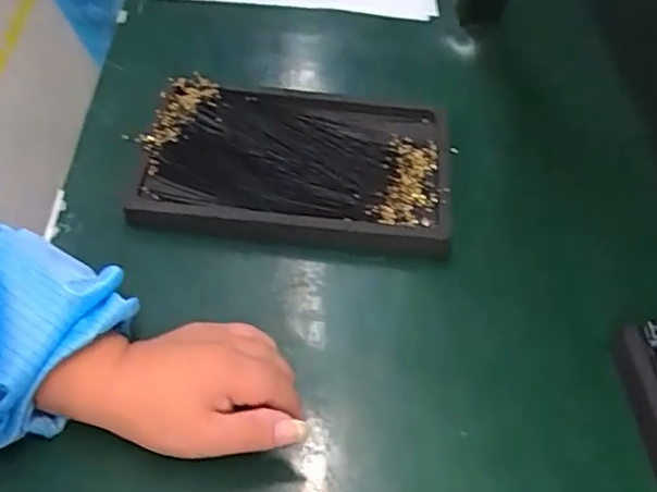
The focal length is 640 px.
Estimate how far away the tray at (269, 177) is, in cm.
52.3
